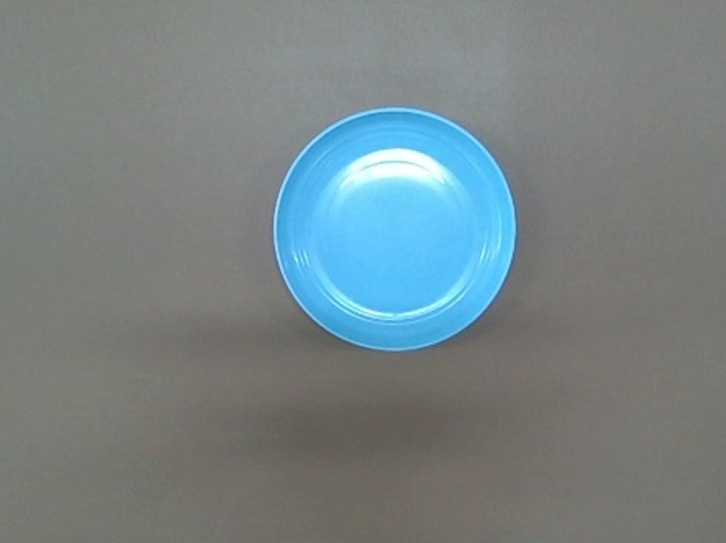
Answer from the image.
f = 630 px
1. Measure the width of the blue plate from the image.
Roughly 7.9 inches.
